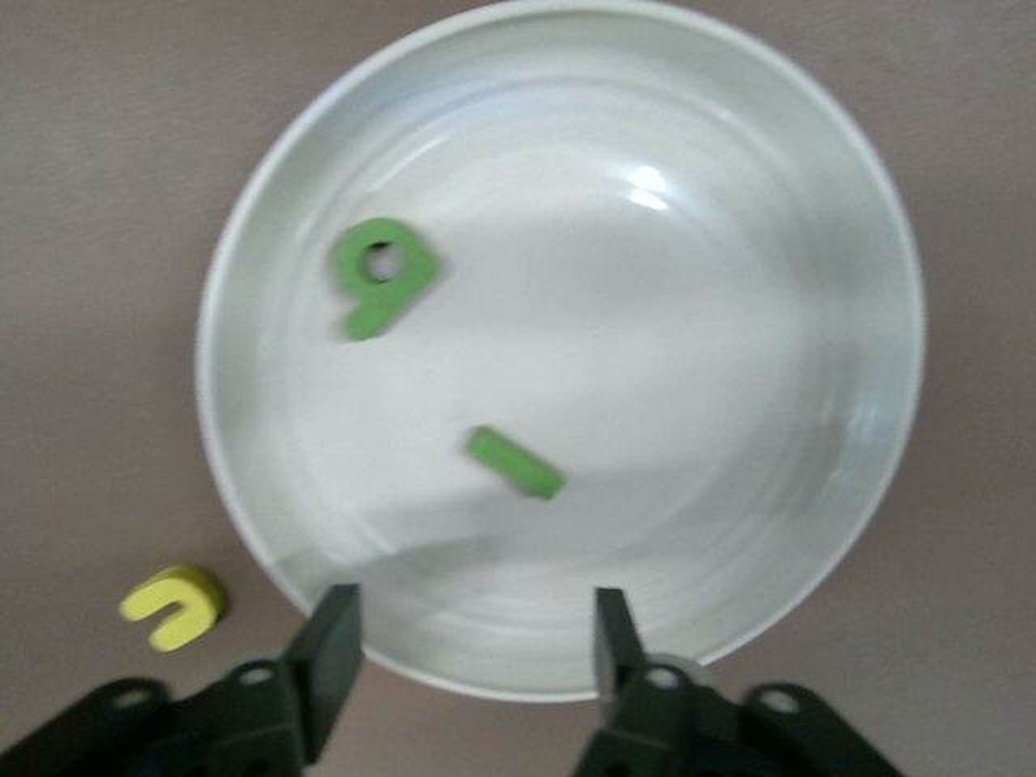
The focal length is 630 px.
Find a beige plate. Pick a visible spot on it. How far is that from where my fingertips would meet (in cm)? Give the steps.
Where the fingertips would meet: at (480, 619), depth ≈ 16.4 cm
Beige plate: at (696, 373), depth ≈ 19.5 cm
Forward = object depth - fingertip depth = 19.5 - 16.4 = 3.1 cm
Right of the fingertips ≈ 6.5 cm
Down from the fingertips ≈ -6.5 cm
Straight-line distance = sqrt(forward^2 + right^2 + down^2) = sqrt(3.1^2 + 6.5^2 + (-6.5)^2) = 9.7 cm
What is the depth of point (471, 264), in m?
0.18
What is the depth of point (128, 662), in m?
0.21
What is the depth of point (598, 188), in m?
0.18
